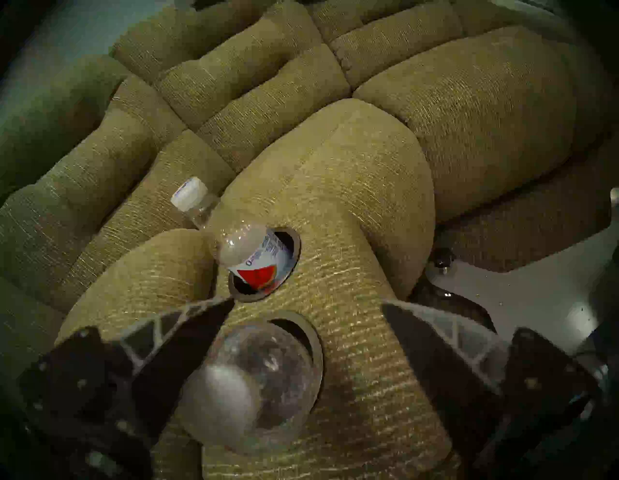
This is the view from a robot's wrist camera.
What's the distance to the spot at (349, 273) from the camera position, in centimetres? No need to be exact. 22 cm
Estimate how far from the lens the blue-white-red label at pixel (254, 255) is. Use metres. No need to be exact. 0.24 m
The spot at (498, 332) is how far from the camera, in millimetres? 461 mm
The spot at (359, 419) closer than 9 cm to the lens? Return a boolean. false
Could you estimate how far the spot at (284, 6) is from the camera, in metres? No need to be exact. 0.73 m
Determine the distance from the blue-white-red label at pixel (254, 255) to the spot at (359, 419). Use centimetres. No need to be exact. 17 cm
